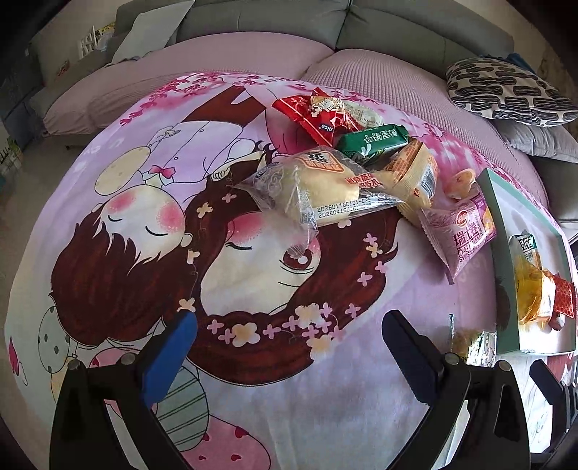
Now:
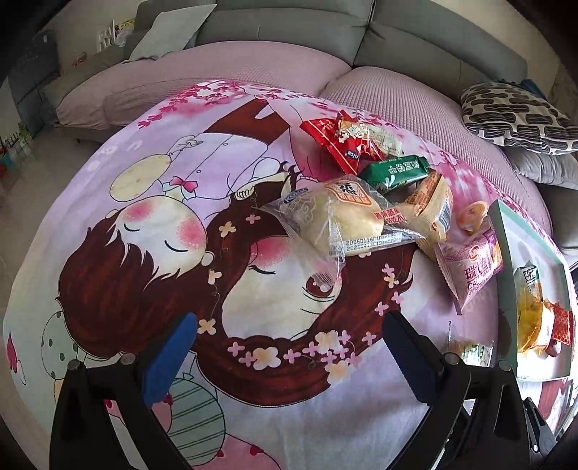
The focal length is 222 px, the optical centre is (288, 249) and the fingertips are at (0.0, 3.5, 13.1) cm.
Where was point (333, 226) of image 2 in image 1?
[302, 193]
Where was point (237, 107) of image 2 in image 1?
[214, 95]
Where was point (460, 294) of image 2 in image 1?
[450, 262]
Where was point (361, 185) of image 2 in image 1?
[334, 154]
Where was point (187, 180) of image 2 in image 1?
[165, 167]
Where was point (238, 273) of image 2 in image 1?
[216, 251]
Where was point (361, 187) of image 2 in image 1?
[333, 155]
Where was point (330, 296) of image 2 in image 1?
[309, 268]
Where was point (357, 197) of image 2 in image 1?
[328, 164]
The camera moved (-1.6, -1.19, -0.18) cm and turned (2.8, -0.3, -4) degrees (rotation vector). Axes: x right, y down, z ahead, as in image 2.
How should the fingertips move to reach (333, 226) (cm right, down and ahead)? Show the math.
Match in image 1: (302, 193)
Lens distortion: small
With the camera's turn undone = (302, 193) rotated by (-2.8, 0.3, 4) degrees = (306, 206)
Shift in x = 306 - 333 = -27 px
Pixels from centre = 306 - 288 = 18 px
Depth = (focal length * move right - pixels from centre * move ahead) / shift = (222 * (-1.6) - 18 * (-0.18)) / (-27) = (-355.2 - (-3.24)) / (-27) = -351.96 / (-27) = 13.0 cm
Right of the camera = (x - centre x) * depth / focal length = (333 - 288) * 13.0 / 222 = 2.6 cm
Down from the camera = (y - centre y) * depth / focal length = (226 - 249) * 13.0 / 222 = -1.3 cm
From the fingertips = (right, down, depth) - fingertips = (2.6, -1.3, 13.0) - (0.0, 3.5, 13.1) = (2.6, -4.8, -0.1) cm
Would the fingertips close on that exact spot? no
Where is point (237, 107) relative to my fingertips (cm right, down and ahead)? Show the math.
Match in image 1: (214, 95)
Lens distortion: too large to triangulate
Depth ≈ 24.7 cm
Right of the camera ≈ -6.8 cm
Down from the camera ≈ -18.9 cm
From the fingertips = (right, down, depth) - fingertips = (-6.8, -18.9, 24.7) - (0.0, 3.5, 13.1) = (-6.8, -22.4, 11.6) cm
Would the fingertips close on that exact spot? no
